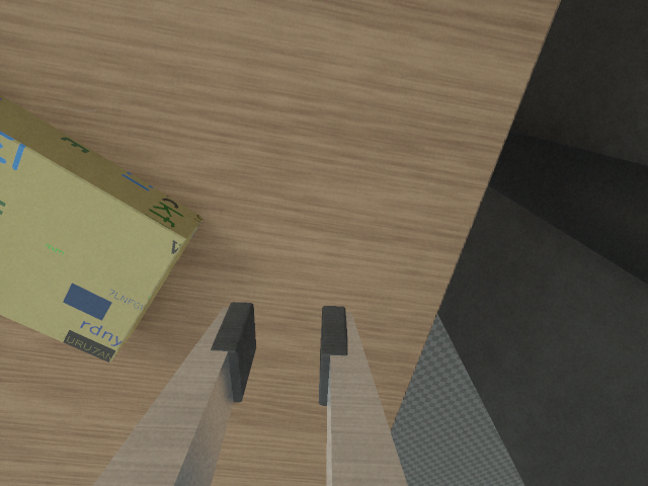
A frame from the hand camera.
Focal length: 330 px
> Is the spot at (158, 385) located more distant from the camera compared to the spot at (100, 180)? Return JSON.
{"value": true}
> Camera distance of the spot at (326, 53) (centimetres)? Return JSON.
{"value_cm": 16.4}
> distance from camera to the spot at (457, 326) (centimetres)? Return JSON.
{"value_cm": 67.3}
> Next, the distance between the box at (79, 237) and the spot at (335, 213). Use centimetres. Return JSON.
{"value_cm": 13.9}
> How far off is the box at (79, 237) from whoever took this picture (centimetres)? Return JSON.
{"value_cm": 17.3}
